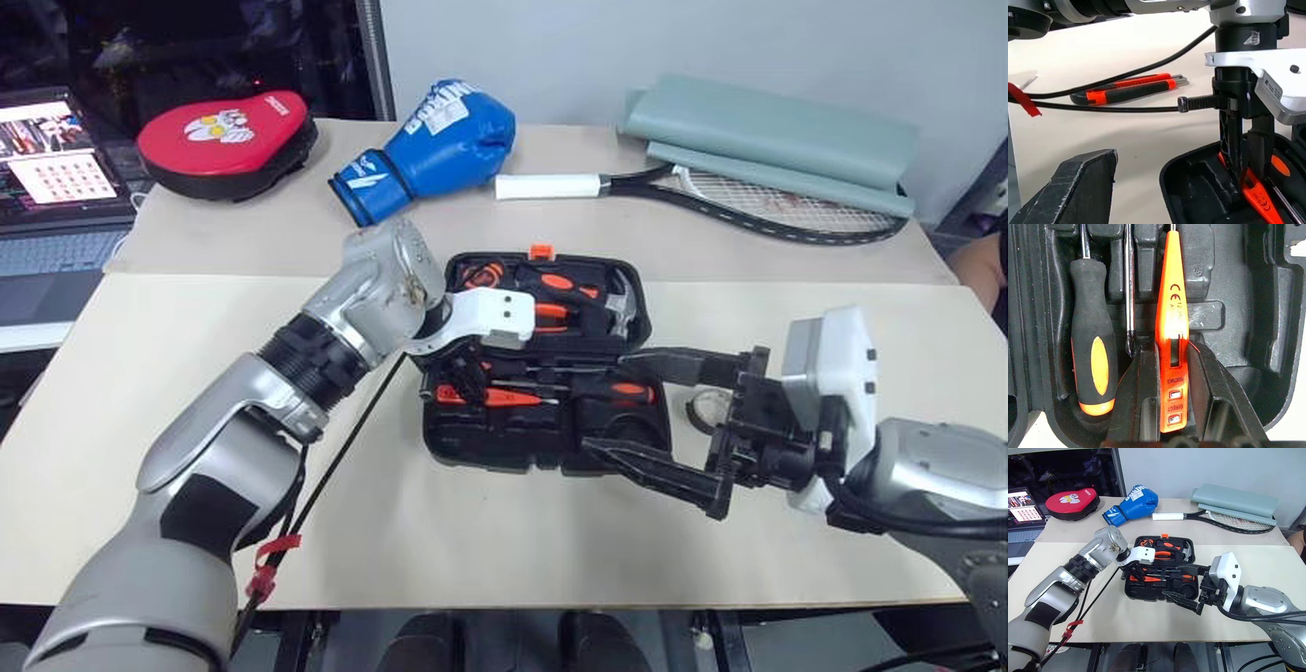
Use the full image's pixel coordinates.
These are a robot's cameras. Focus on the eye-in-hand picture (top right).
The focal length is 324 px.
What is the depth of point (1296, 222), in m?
0.260
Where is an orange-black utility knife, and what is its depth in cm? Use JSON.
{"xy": [1129, 86], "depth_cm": 41.8}
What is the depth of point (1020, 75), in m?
0.465
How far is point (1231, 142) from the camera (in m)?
0.266
